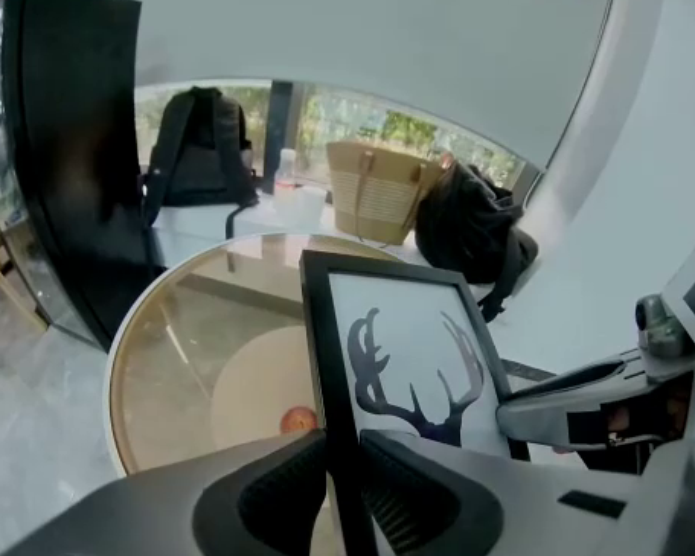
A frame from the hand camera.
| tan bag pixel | (x=383, y=191) |
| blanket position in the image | Can't see any blanket. |
